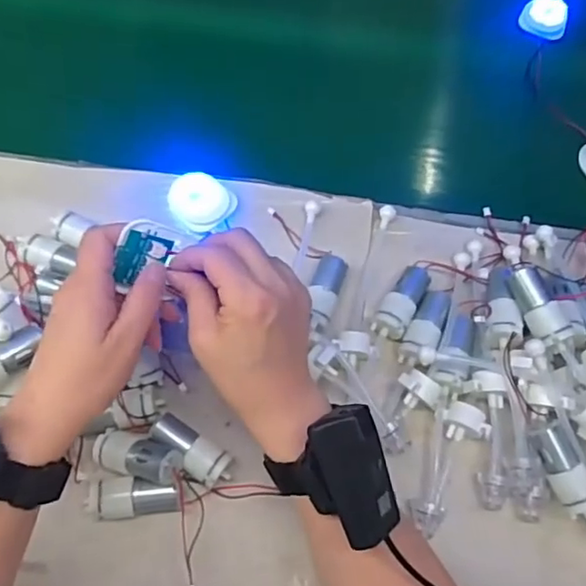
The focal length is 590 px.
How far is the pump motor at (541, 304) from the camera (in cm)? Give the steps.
Edges: (513, 265), (561, 341)
Real span ≈ 6.5 cm
Span in pixels = √((561 − 513)² + (341 − 265)²) = 90 px
Distance = focal length × real span / span in pixels = 590 × 6.5 / 90 = 42.6 cm
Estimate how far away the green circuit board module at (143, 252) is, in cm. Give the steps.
Edges: (115, 254), (172, 254)
Real span ≈ 3.5 cm
Span in pixels = 172 − 115 = 57 px
Distance = focal length × real span / span in pixels = 590 × 3.5 / 57 = 36.2 cm
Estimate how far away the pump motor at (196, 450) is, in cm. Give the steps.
Edges: (152, 425), (229, 477)
Real span ≈ 6.5 cm
Span in pixels = √((229 − 152)² + (477 − 425)²) = 93 px
Distance = focal length × real span / span in pixels = 590 × 6.5 / 93 = 41.2 cm
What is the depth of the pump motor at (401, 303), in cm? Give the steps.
Edges: (420, 266), (383, 336)
Real span ≈ 6.3 cm
Span in pixels = √((420 − 383)² + (336 − 266)²) = 79 px
Distance = focal length × real span / span in pixels = 590 × 6.3 / 79 = 47.1 cm
